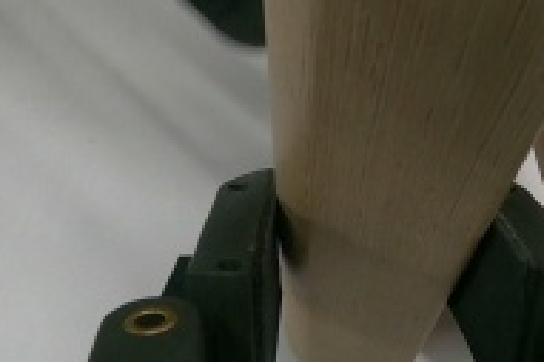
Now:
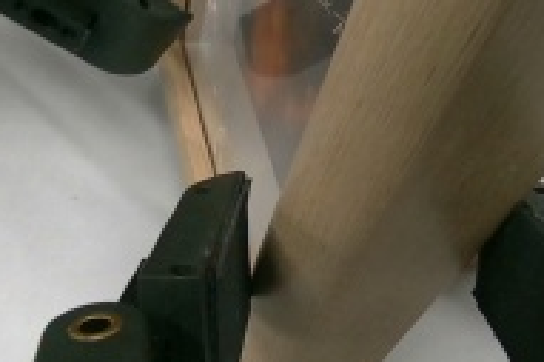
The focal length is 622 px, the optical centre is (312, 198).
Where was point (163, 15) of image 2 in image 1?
moved
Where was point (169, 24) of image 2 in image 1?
moved
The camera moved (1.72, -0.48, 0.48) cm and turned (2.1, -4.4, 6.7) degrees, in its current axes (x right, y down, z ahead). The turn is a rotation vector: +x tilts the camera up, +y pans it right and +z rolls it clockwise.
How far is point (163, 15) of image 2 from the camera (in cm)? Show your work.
Same point in image 1: it moved, so can't triangulate
Depth by eye ~ 13.7 cm
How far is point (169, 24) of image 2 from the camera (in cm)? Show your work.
Same point in image 1: it moved, so can't triangulate
Depth by eye ~ 13.9 cm
